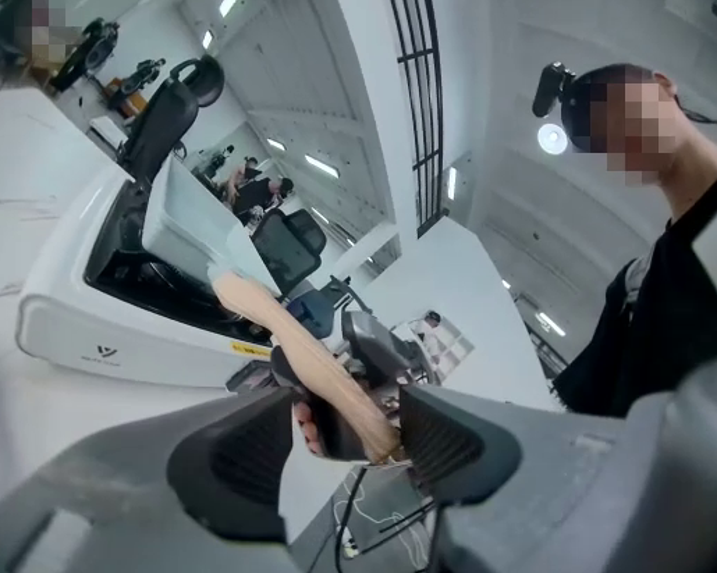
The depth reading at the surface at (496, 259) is 607 cm.
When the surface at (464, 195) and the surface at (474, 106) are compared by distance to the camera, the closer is the surface at (474, 106).
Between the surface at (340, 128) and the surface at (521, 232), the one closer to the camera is the surface at (340, 128).
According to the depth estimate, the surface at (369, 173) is 307 cm from the camera.
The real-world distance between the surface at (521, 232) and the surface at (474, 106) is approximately 340 cm.
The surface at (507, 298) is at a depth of 308 cm.
